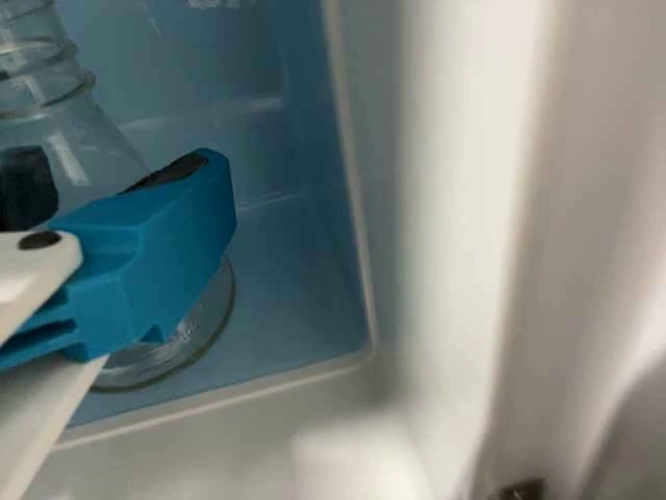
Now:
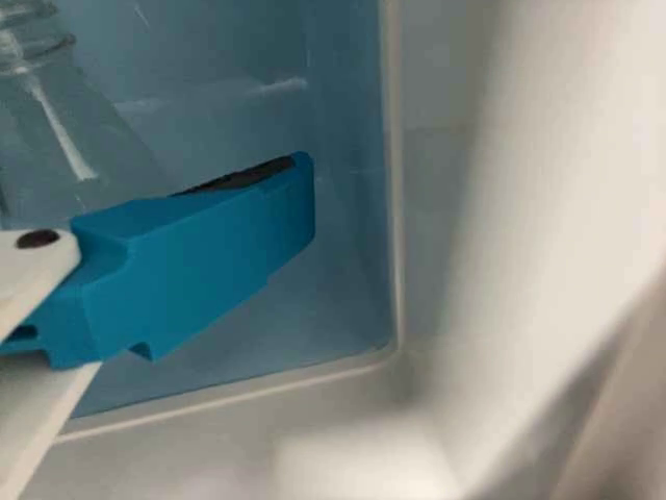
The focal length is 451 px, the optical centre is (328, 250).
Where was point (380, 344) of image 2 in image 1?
[359, 345]
